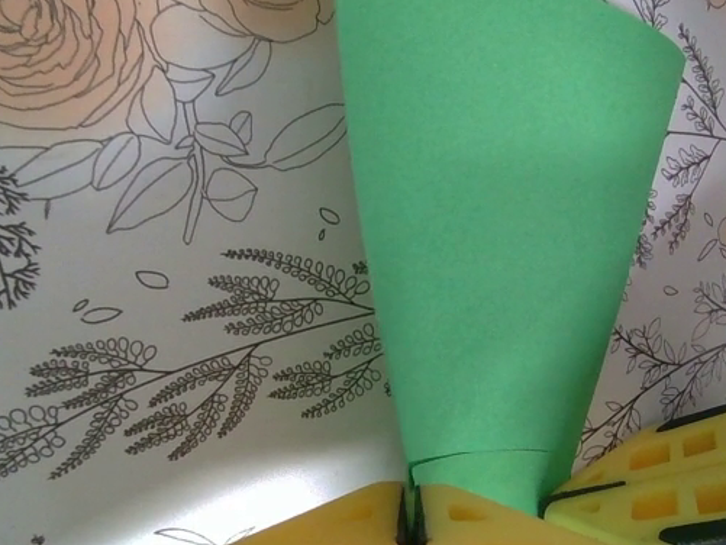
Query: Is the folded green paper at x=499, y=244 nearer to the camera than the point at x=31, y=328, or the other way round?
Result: point at x=31, y=328
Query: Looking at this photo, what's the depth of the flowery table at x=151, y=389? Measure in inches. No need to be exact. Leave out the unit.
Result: 4
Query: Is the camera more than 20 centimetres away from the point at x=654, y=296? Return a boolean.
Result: false
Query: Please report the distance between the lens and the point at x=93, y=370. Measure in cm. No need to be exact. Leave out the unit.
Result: 10
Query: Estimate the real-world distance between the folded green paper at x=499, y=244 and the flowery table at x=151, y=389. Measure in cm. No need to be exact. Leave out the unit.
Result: 8
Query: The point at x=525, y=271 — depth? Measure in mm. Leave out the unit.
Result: 123
